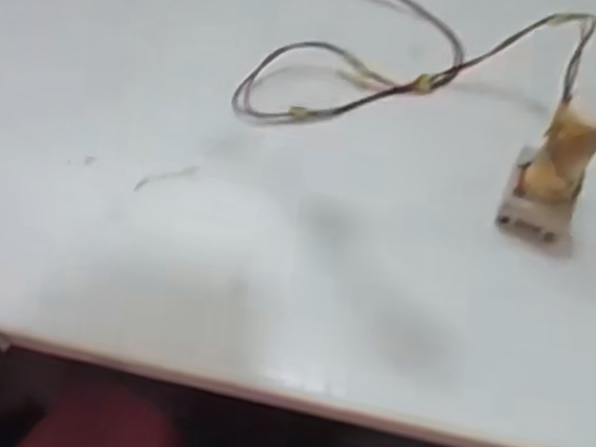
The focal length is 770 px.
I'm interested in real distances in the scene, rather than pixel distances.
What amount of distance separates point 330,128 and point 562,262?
143mm

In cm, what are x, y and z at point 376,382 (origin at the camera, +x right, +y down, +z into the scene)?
(3.8, 8.3, 44.7)

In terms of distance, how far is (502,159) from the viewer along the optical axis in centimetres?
47.3

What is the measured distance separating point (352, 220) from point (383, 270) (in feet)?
0.104

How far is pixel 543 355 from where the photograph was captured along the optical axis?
0.450 m

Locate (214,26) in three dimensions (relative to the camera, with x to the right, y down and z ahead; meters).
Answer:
(-0.060, -0.140, 0.534)

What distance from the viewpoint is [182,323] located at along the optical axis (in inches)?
16.94

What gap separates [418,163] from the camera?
474mm

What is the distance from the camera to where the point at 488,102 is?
49.3cm

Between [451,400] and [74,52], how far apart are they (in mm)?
325

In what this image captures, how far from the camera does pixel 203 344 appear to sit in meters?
0.430

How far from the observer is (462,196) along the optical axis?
0.466m

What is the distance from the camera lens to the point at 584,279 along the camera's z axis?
0.458 metres

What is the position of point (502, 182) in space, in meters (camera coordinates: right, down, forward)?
(0.110, -0.026, 0.469)

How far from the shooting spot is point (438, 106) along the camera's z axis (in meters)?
0.493

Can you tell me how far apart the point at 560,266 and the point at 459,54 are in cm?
14.8
